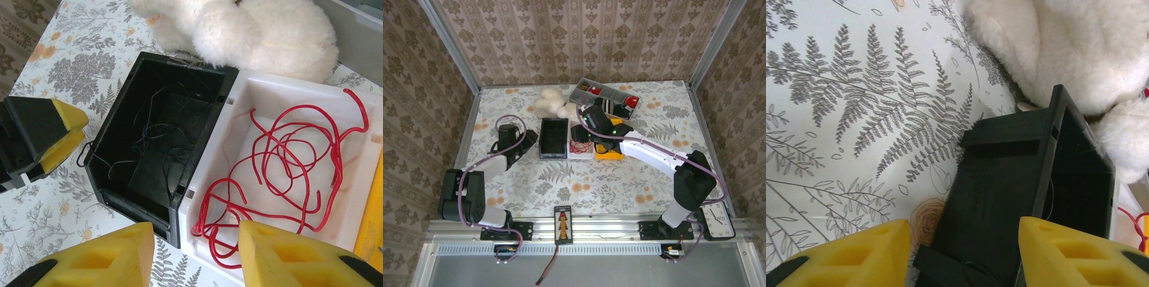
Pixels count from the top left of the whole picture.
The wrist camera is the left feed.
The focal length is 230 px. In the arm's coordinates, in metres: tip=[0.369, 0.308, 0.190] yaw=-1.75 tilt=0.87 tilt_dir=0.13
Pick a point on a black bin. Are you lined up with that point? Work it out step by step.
Black bin: pixel (128, 180)
Spot straight below the gripper: (249, 233)
Error right in the image ≈ -0.146 m
Error up in the image ≈ 0.066 m
Image right, in the arm's axes = (cos(yaw), sin(yaw)) = (cos(-1.75), sin(-1.75)) = (-0.178, -0.984)
Image up, in the arm's axes = (-sin(yaw), cos(yaw)) = (0.984, -0.178)
Move = error right × image right + error up × image up = -0.146 × (-0.178, -0.984) + 0.066 × (0.984, -0.178) = (0.091, 0.132) m
New position = tip + move = (0.369, 0.308) + (0.091, 0.132) = (0.460, 0.440) m
Distance to move = √(0.091² + 0.132²) = 0.160 m
Lined up (within 0.02 m)? 0.160 ≥ 0.02, so no
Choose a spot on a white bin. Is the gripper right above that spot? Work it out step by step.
White bin: pixel (263, 96)
Spot straight below the gripper: (249, 233)
Error right in the image ≈ 0.033 m
Error up in the image ≈ 0.123 m
Image right, in the arm's axes = (cos(yaw), sin(yaw)) = (cos(-1.75), sin(-1.75)) = (-0.178, -0.984)
Image up, in the arm's axes = (-sin(yaw), cos(yaw)) = (0.984, -0.178)
Move = error right × image right + error up × image up = 0.033 × (-0.178, -0.984) + 0.123 × (0.984, -0.178) = (0.115, -0.054) m
New position = tip + move = (0.369, 0.308) + (0.115, -0.054) = (0.484, 0.254) m
Distance to move = √(0.115² + (-0.054)²) = 0.127 m
Lined up (within 0.02 m)? 0.127 ≥ 0.02, so no
